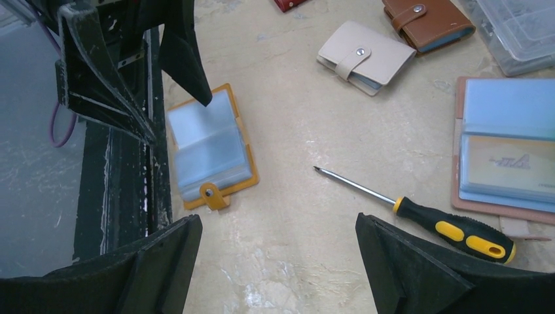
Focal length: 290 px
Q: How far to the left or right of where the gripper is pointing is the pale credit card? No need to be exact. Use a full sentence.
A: The arm's lateral step to align the jaws with the pale credit card is 23 cm right.
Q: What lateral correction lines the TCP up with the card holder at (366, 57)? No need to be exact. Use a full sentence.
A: The lateral offset of the card holder at (366, 57) from the gripper fingertips is 11 cm right.
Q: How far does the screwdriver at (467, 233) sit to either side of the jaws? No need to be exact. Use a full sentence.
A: The left-right offset of the screwdriver with respect to the end effector is 17 cm right.
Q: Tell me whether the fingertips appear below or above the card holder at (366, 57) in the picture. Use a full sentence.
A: The fingertips appear below the card holder at (366, 57) in the picture.
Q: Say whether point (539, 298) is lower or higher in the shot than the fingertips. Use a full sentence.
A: Point (539, 298) is lower in the shot.
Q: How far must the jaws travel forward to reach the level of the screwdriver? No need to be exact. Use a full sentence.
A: For the fingertips to be even with the screwdriver, the arm must advance 4 cm.
